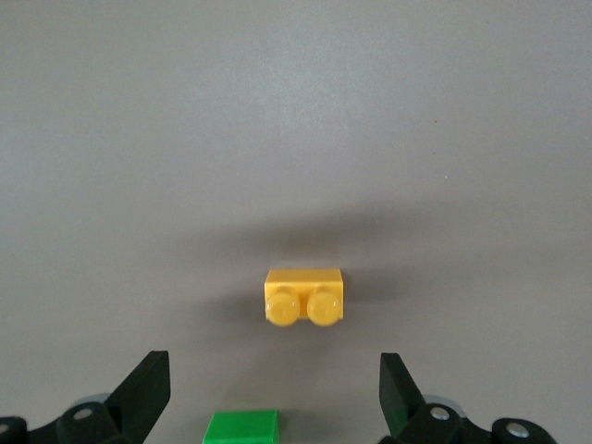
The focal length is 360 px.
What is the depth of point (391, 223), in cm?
30.8
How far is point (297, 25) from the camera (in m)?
0.281
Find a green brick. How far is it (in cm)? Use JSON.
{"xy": [231, 427], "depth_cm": 32.5}
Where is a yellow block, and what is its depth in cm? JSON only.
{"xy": [299, 293], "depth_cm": 28.0}
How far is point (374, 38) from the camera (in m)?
0.281
